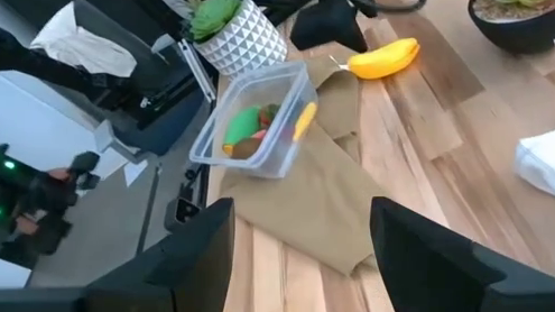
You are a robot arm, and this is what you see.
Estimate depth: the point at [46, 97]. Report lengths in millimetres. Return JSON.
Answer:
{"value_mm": 2678}
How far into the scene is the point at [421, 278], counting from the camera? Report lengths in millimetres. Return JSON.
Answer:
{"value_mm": 78}
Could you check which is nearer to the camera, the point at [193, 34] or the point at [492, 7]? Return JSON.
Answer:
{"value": "point at [492, 7]"}
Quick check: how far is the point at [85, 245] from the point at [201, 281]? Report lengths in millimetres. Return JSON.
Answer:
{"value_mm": 3148}
